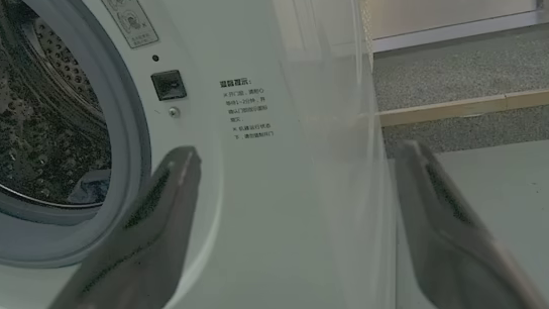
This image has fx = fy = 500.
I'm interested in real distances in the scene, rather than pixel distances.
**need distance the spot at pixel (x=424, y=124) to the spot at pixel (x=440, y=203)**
approx 97.7 cm

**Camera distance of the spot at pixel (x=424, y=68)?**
112.8 cm from the camera.

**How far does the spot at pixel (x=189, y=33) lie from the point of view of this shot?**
About 32.1 cm from the camera.

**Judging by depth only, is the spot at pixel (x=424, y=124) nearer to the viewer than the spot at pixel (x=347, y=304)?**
No

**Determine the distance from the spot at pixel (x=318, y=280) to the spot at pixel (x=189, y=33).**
Around 22.0 cm.

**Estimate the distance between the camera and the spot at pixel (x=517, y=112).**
Looks like 96.6 cm.

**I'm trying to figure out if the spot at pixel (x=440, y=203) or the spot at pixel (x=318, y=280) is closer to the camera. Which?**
That's the spot at pixel (x=440, y=203).

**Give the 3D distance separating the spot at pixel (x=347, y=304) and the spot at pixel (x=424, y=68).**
Roughly 82.9 cm.

